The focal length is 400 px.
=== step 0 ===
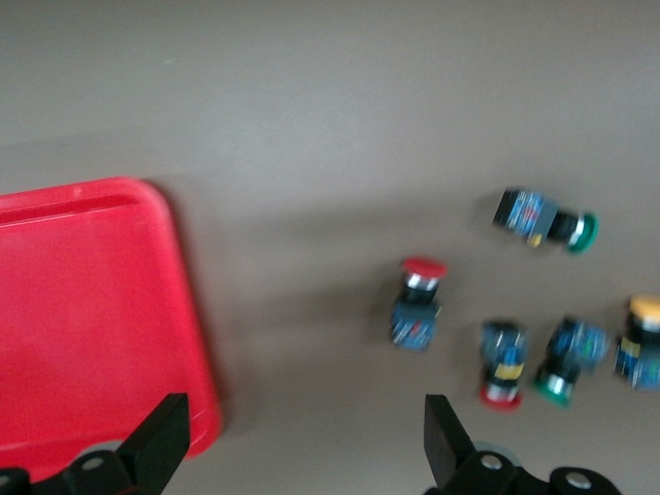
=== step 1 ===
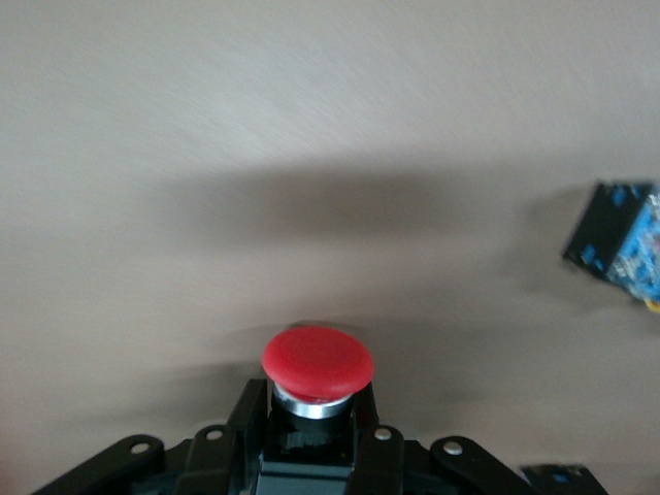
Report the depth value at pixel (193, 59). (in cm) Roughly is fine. 14 centimeters
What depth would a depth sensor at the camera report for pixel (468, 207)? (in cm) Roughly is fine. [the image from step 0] 37 centimeters
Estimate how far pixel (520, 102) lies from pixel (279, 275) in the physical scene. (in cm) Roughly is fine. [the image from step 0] 26 centimeters
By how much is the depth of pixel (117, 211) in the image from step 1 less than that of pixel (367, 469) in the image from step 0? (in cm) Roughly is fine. 26 centimeters
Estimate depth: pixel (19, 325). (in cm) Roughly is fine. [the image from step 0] 37 centimeters
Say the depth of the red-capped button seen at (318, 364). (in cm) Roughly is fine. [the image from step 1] 14 centimeters
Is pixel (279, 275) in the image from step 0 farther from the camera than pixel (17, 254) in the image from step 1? Yes
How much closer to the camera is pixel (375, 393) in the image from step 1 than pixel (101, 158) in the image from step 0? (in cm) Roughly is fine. 18 centimeters
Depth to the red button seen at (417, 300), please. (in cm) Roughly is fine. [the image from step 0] 36 centimeters
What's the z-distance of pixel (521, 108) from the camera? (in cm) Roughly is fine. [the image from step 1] 14 centimeters
